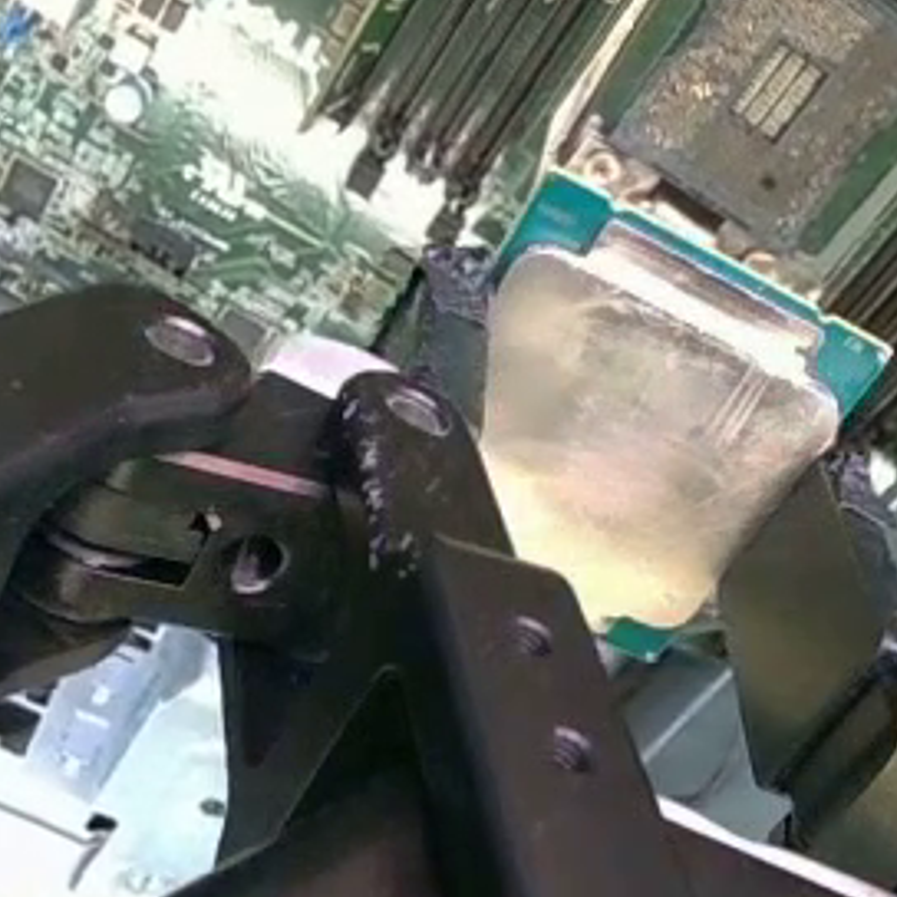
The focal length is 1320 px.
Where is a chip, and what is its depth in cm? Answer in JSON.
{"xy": [799, 61], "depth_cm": 28.3}
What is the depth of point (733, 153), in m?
0.294
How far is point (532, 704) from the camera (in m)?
0.080
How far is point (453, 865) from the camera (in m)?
0.073
